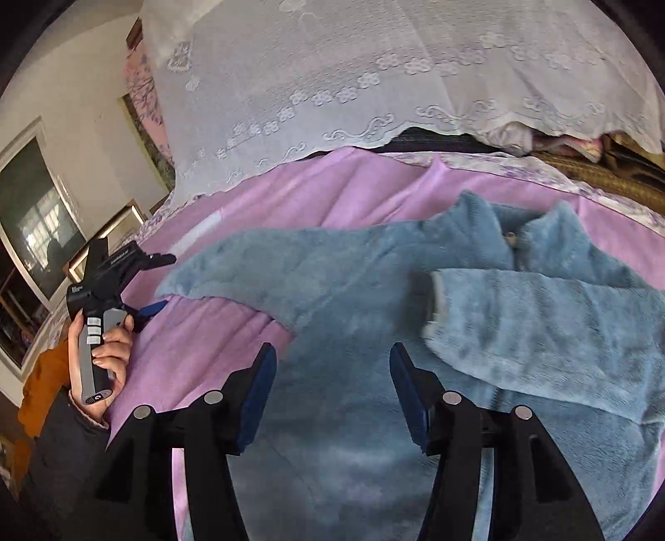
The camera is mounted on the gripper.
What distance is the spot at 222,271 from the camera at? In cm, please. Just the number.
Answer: 31.0
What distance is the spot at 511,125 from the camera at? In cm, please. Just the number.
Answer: 32.1
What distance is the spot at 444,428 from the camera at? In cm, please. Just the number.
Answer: 6.4
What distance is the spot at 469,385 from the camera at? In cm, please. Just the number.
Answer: 14.5
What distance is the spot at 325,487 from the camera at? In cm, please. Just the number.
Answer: 12.1
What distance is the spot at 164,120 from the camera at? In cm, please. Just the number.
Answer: 68.3
